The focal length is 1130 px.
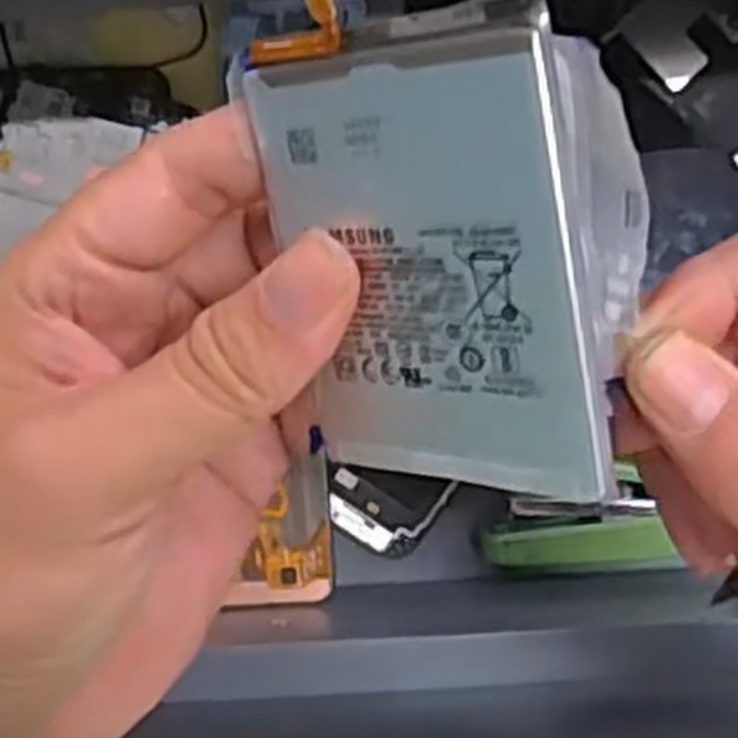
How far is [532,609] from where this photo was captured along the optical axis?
415 mm

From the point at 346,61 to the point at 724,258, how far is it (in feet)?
0.296

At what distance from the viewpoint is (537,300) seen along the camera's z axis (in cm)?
19.0

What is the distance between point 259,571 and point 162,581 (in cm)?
16.0

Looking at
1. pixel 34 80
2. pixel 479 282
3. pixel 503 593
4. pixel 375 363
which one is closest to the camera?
pixel 479 282

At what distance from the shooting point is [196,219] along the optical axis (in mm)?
224

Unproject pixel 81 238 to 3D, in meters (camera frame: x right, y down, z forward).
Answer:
(-0.058, -0.026, 0.220)

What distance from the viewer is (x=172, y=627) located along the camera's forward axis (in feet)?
0.809

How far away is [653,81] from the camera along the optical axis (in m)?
0.410

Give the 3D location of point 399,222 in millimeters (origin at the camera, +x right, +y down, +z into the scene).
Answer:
(5, -26, 200)

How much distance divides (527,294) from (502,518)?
0.799 feet

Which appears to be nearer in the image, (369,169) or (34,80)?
(369,169)

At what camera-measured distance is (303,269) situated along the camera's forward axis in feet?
0.679

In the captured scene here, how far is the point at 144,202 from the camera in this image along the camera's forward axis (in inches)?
8.60

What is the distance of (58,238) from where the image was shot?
221 millimetres

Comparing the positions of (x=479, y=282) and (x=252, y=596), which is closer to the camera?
(x=479, y=282)

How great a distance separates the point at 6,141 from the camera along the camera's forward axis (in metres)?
0.376

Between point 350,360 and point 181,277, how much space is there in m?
0.048

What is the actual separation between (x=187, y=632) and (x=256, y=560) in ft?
0.494

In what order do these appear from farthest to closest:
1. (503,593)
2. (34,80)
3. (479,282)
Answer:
(503,593), (34,80), (479,282)

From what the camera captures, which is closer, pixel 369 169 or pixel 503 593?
pixel 369 169

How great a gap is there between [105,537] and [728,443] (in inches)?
4.61

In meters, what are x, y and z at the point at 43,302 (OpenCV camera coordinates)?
(-0.066, -0.013, 0.221)
